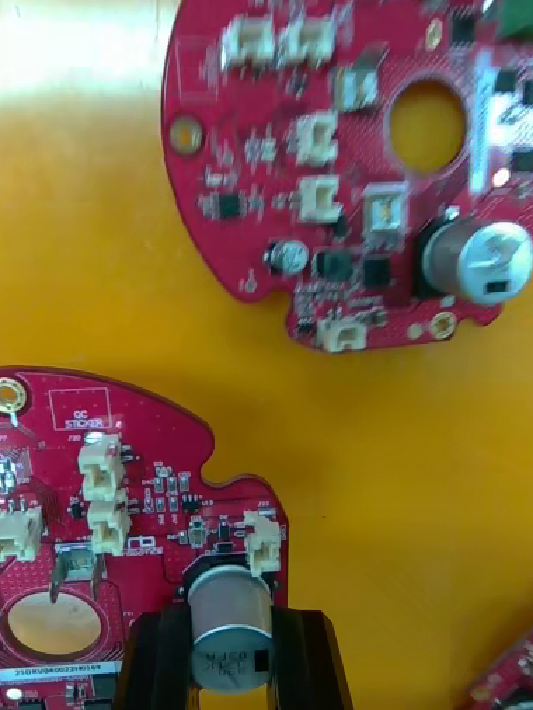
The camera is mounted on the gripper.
(1) Estimate the extra distance from the camera to the point at (x=119, y=220) compared with the point at (x=212, y=49).
A. 3.8 centimeters B. 2.0 centimeters
Solution: B.
(2) Between the point at (x=387, y=212) and the point at (x=421, y=403), what's closest to the camera?
A. the point at (x=421, y=403) B. the point at (x=387, y=212)
Solution: B.
(3) what is distance of the point at (x=401, y=326) to the camera
A. 12.5 centimeters B. 5.2 centimeters C. 3.3 centimeters D. 8.0 centimeters
Solution: A.
(4) please estimate depth for the point at (x=421, y=77)
A. 11.3 centimeters B. 17.8 centimeters C. 7.2 centimeters
Solution: A.
(5) How far do you reckon the point at (x=421, y=403) is from the point at (x=401, y=326)?
Solution: 2.6 centimeters
(6) what depth is the point at (x=478, y=312) at
A. 12.9 centimeters B. 23.2 centimeters
Solution: A.
(7) Any idea how far the point at (x=421, y=77) is from the point at (x=387, y=212)?
A. 1.3 centimeters B. 2.7 centimeters C. 5.5 centimeters
Solution: B.
